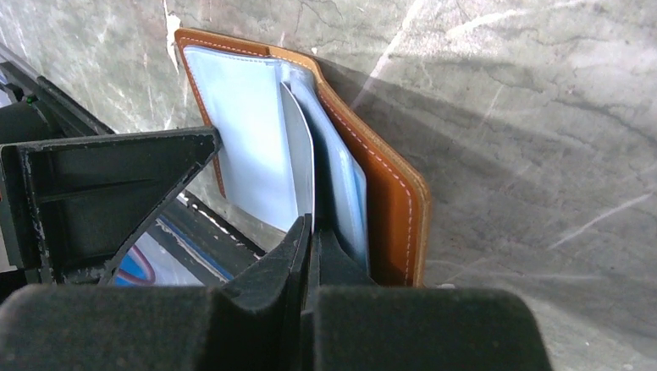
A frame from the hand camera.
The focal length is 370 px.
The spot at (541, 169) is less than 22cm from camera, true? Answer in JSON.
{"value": true}

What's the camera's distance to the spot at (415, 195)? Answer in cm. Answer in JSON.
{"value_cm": 10.4}

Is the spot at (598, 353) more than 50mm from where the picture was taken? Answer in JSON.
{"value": true}

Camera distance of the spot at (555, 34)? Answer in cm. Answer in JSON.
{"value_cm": 8.4}

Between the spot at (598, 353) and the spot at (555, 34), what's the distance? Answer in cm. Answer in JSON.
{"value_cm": 10.5}

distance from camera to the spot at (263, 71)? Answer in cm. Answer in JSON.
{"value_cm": 14.6}

